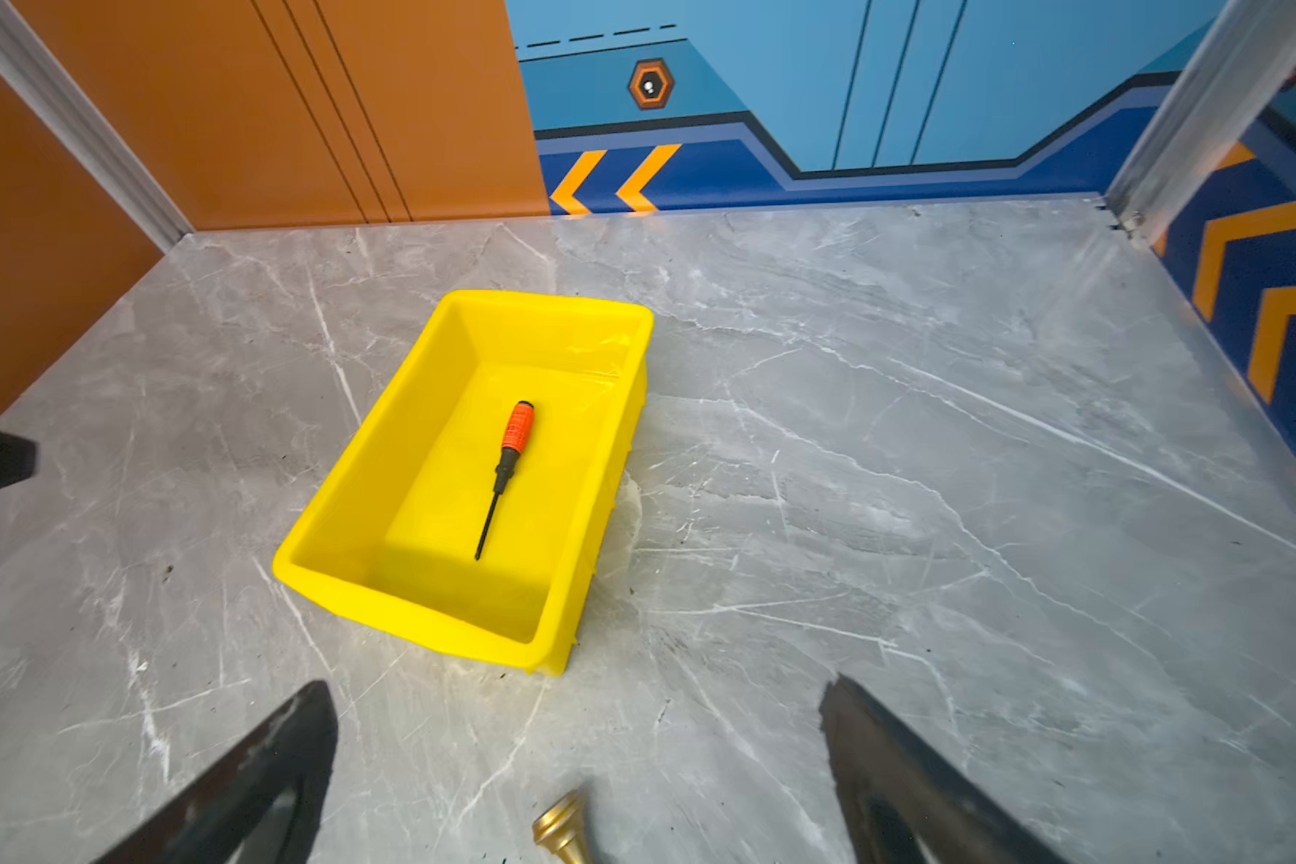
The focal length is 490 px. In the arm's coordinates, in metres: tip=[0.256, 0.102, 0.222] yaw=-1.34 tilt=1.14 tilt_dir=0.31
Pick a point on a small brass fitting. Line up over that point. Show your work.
Small brass fitting: at (558, 831)
Going straight down, the gripper lands at: (650, 785)
Gap right in the picture ≈ -0.044 m
Gap up in the picture ≈ -0.017 m
Picture right, in the arm's axes = (cos(yaw), sin(yaw)) = (cos(-1.34), sin(-1.34)) = (0.229, -0.973)
Picture up, in the arm's axes = (-sin(yaw), cos(yaw)) = (0.973, 0.229)
Move = gap right · picture right + gap up · picture up = -0.044 · (0.229, -0.973) + (-0.017) · (0.973, 0.229) = (-0.027, 0.039) m
Goal = tip + move = (0.256, 0.102) + (-0.027, 0.039) = (0.229, 0.141) m
Length of the move = √((-0.027)² + 0.039²) = 0.047 m
Lined up before moving (within 0.02 m)? 0.047 ≥ 0.02, so no
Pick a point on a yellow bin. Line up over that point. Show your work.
Yellow bin: at (383, 539)
Going straight down, the gripper lands at: (650, 785)
Gap right in the picture ≈ -0.183 m
Gap up in the picture ≈ 0.146 m
Picture right, in the arm's axes = (cos(yaw), sin(yaw)) = (cos(-1.34), sin(-1.34)) = (0.229, -0.973)
Picture up, in the arm's axes = (-sin(yaw), cos(yaw)) = (0.973, 0.229)
Move = gap right · picture right + gap up · picture up = -0.183 · (0.229, -0.973) + 0.146 · (0.973, 0.229) = (0.100, 0.211) m
Goal = tip + move = (0.256, 0.102) + (0.100, 0.211) = (0.356, 0.313) m
Length of the move = √(0.100² + 0.211²) = 0.233 m
Lined up before moving (within 0.02 m)? 0.233 ≥ 0.02, so no
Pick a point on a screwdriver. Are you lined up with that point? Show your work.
Screwdriver: at (519, 423)
Going straight down, the gripper lands at: (650, 785)
Gap right in the picture ≈ -0.080 m
Gap up in the picture ≈ 0.221 m
Picture right, in the arm's axes = (cos(yaw), sin(yaw)) = (cos(-1.34), sin(-1.34)) = (0.229, -0.973)
Picture up, in the arm's axes = (-sin(yaw), cos(yaw)) = (0.973, 0.229)
Move = gap right · picture right + gap up · picture up = -0.080 · (0.229, -0.973) + 0.221 · (0.973, 0.229) = (0.197, 0.128) m
Goal = tip + move = (0.256, 0.102) + (0.197, 0.128) = (0.453, 0.230) m
Length of the move = √(0.197² + 0.128²) = 0.235 m
Lined up (within 0.02 m)? 0.235 ≥ 0.02, so no
